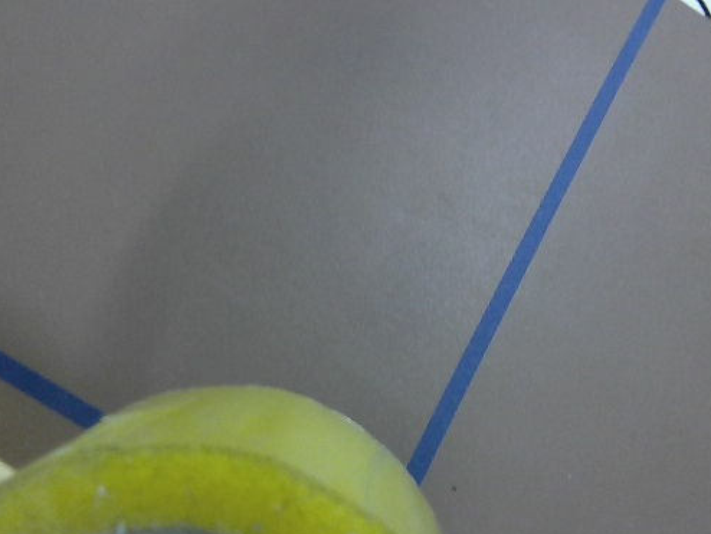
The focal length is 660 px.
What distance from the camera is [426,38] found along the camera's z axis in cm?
39.3

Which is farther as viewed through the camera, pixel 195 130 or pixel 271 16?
pixel 271 16

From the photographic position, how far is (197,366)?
1.052 ft

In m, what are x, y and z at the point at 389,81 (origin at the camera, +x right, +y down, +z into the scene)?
(0.019, -0.106, 0.380)

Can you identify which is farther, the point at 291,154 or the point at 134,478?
the point at 291,154

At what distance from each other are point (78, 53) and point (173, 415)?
283 millimetres

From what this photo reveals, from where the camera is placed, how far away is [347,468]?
124 mm

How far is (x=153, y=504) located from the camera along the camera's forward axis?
108 mm

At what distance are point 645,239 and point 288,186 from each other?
210 millimetres

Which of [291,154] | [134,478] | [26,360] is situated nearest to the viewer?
[134,478]

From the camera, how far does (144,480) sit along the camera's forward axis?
0.108m

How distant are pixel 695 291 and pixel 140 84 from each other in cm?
33.2

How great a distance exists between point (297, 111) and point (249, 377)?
0.480ft

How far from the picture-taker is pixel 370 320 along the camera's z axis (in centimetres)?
34.2

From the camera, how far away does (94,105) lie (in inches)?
13.52

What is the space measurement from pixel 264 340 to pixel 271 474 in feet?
0.737

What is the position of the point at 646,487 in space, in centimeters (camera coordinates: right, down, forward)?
(15.4, 11.7, 34.8)

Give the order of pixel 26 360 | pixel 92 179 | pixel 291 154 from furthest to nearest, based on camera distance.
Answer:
pixel 291 154, pixel 92 179, pixel 26 360

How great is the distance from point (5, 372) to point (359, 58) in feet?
0.802

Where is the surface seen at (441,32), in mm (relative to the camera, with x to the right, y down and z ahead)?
(51, -139, 395)

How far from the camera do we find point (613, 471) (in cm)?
34.7

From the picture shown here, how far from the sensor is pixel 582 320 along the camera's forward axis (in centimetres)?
36.5

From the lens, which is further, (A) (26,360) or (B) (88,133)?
(B) (88,133)
